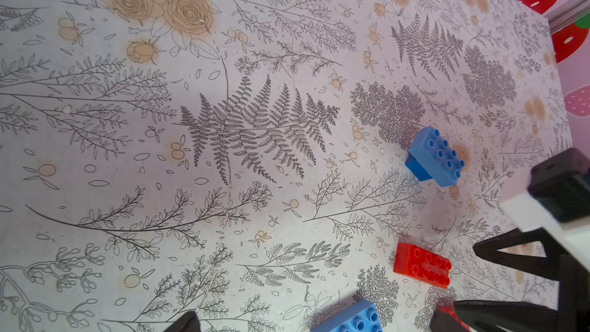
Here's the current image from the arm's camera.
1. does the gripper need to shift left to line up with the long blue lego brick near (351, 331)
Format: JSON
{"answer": false}
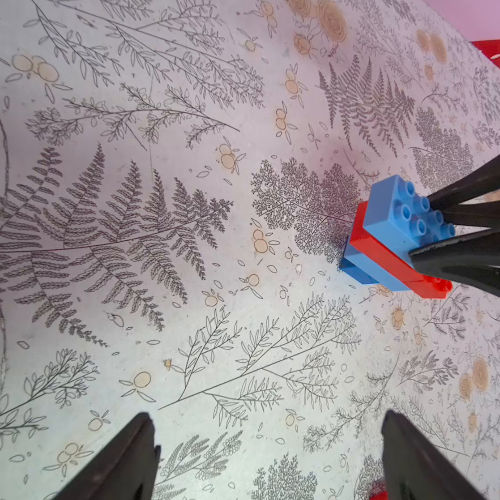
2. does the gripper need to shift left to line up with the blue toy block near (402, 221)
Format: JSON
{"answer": false}
